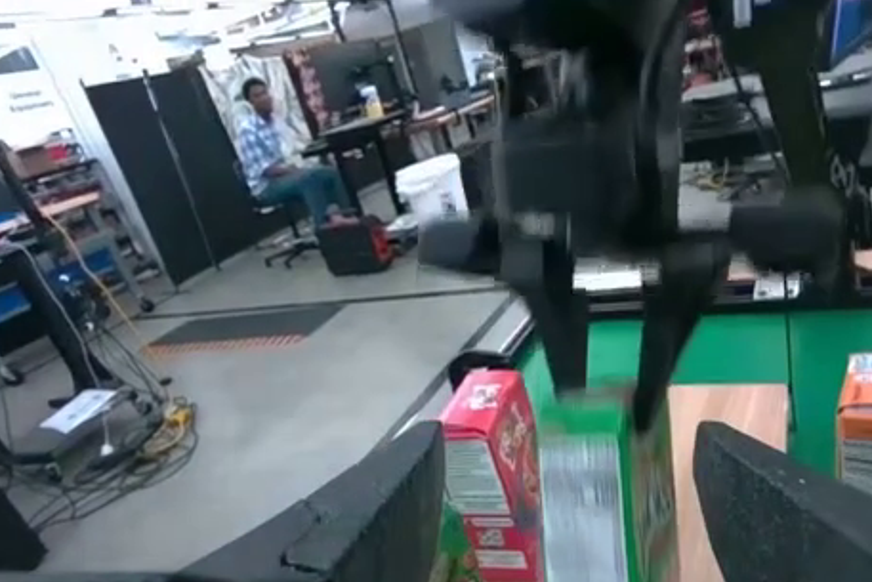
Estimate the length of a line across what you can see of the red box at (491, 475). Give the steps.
Actual span ≈ 14.0 cm
Opposite edges: (484, 370), (500, 581)
Span in pixels = √((500 - 484)² + (581 - 370)²) = 212 px
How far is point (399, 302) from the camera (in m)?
3.782
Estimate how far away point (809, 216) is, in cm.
22.8
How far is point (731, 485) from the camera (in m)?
0.092
